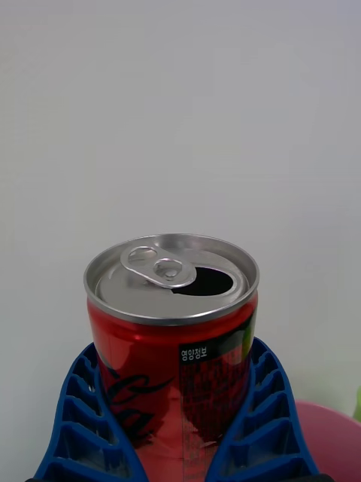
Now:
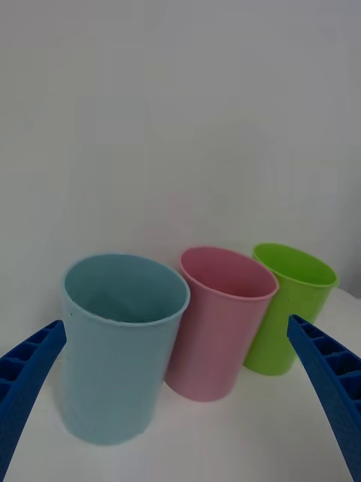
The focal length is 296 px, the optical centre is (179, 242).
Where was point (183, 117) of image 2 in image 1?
[245, 199]
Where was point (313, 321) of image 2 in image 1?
out of view
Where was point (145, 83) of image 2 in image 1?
[190, 155]
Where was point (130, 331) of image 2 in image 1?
out of view
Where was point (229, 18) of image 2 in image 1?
[308, 64]
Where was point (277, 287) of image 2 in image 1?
out of view
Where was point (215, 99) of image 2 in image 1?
[290, 172]
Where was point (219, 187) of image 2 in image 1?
[297, 291]
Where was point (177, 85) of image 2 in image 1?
[236, 156]
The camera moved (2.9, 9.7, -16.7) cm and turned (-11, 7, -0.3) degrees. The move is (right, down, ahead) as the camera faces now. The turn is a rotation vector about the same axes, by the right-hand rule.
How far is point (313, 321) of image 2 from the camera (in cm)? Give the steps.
In image 1: out of view, so can't triangulate
Estimated depth ≈ 56.8 cm
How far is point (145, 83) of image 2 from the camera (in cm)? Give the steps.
In image 1: (190, 155)
Lens distortion: small
Without the rotation = (190, 155) rotated by (11, -7, 0.3) degrees = (154, 88)
Parallax in x = 154 − 145 = 9 px, too small to triangulate
Estimated depth ≈ 45.2 cm
